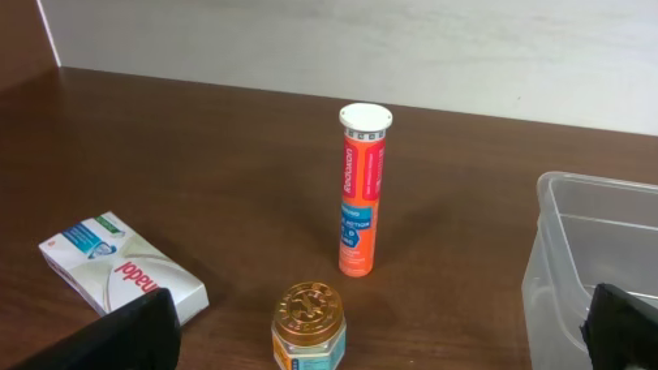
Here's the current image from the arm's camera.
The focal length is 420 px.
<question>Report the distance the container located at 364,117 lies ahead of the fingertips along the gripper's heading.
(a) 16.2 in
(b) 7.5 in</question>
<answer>(b) 7.5 in</answer>
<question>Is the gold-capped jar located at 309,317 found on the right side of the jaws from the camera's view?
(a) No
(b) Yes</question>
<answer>(a) No</answer>
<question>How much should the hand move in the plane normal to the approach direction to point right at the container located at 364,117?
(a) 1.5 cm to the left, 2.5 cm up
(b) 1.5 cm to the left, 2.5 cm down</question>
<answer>(b) 1.5 cm to the left, 2.5 cm down</answer>
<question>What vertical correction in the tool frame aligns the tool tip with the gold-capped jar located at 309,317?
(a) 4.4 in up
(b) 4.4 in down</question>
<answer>(b) 4.4 in down</answer>
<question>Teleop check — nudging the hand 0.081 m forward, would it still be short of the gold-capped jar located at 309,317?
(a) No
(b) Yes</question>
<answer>(b) Yes</answer>
